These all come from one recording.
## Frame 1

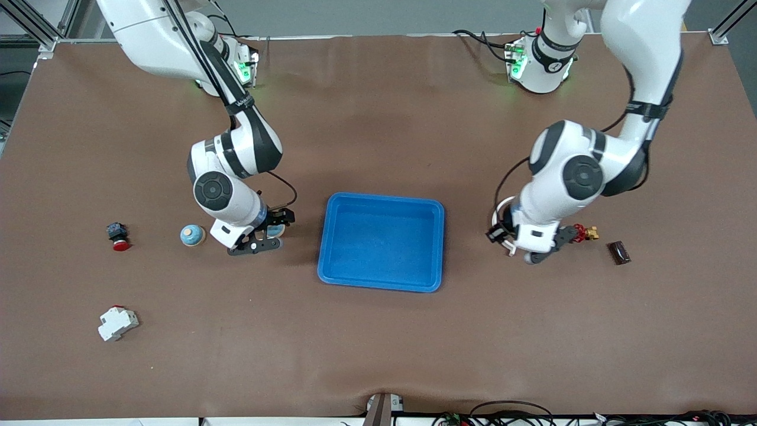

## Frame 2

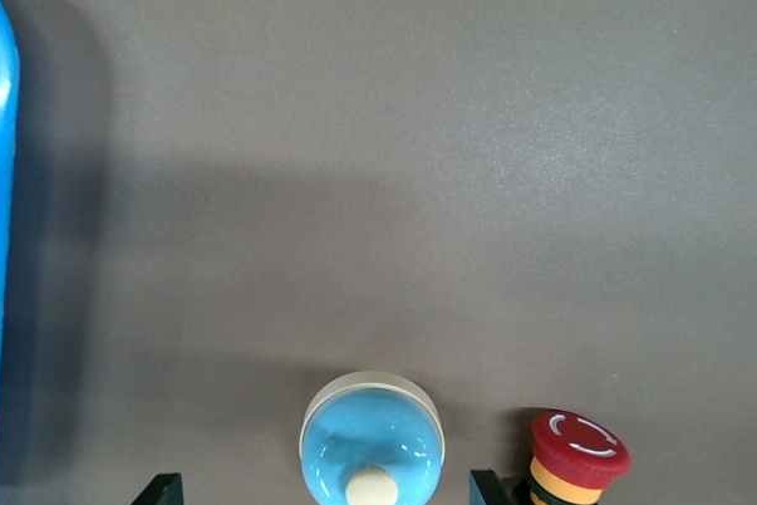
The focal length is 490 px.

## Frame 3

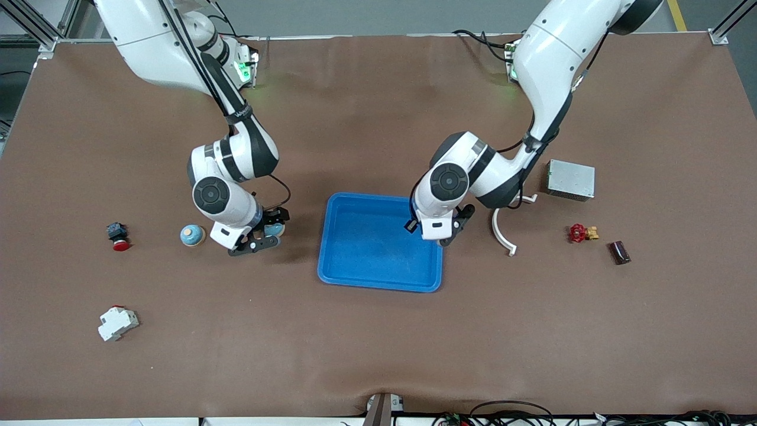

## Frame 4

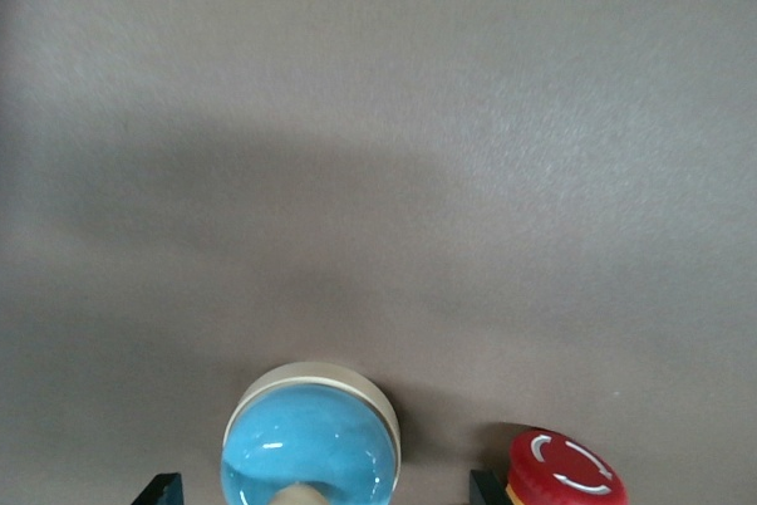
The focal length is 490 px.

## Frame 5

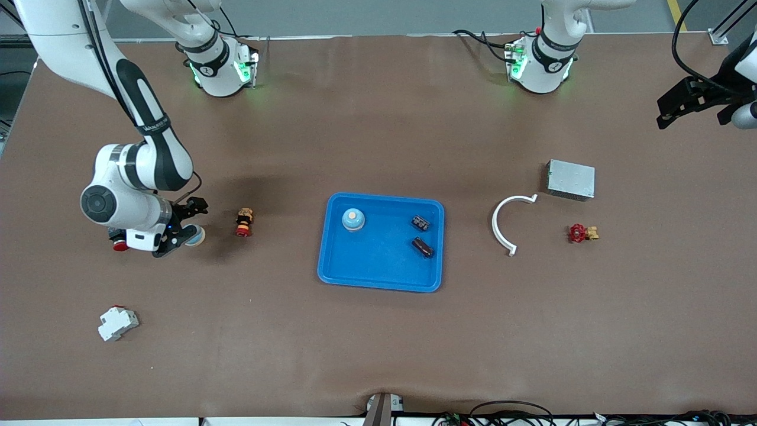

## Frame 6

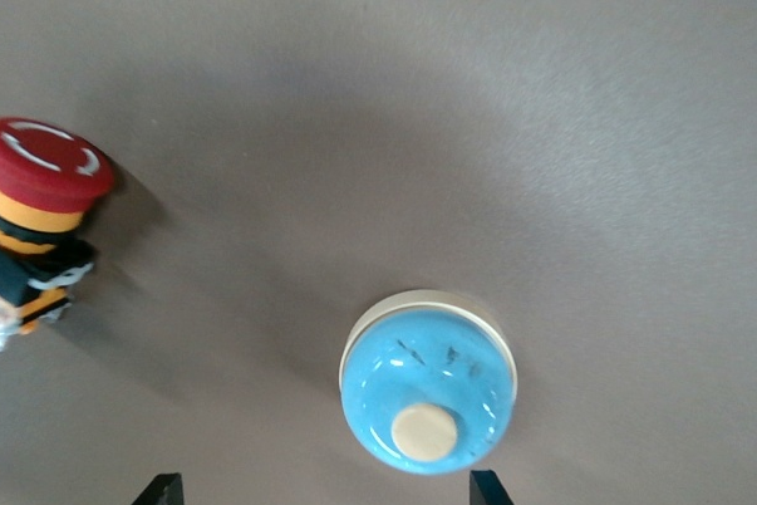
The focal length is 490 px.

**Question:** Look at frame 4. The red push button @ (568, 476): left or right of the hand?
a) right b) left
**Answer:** a)

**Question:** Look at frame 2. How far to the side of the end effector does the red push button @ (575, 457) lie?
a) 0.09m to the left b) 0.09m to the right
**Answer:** b)

